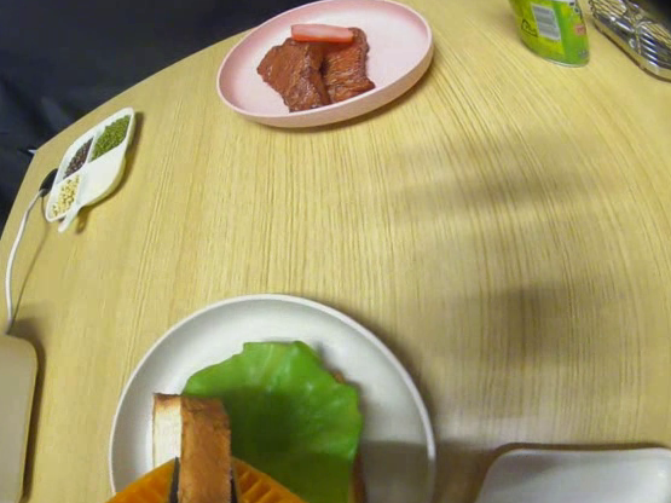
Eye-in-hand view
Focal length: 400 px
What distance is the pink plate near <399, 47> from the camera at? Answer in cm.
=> 30.5 cm
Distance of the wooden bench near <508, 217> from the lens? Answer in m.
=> 0.216 m
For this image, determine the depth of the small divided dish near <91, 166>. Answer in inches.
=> 15.8 in
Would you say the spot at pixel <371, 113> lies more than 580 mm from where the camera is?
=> No
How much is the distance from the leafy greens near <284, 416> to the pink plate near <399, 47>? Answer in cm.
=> 33.5 cm
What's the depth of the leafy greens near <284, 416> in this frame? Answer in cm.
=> 17.7 cm
